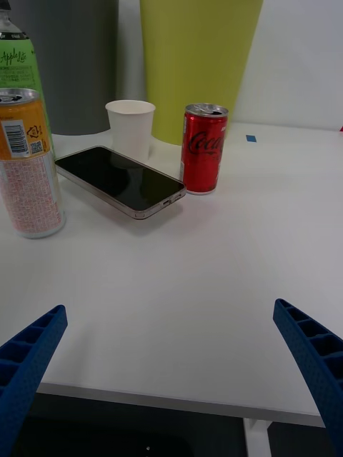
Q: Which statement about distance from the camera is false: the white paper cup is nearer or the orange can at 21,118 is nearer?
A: the white paper cup is nearer
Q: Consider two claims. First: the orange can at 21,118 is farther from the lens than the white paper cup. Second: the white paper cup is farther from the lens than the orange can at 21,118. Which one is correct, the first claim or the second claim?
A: the second claim
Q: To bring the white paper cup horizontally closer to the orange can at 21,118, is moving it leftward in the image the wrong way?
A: no
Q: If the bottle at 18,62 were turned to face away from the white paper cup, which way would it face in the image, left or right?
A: left
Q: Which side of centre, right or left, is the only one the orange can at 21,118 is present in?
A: left
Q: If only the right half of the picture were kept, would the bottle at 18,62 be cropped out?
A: yes
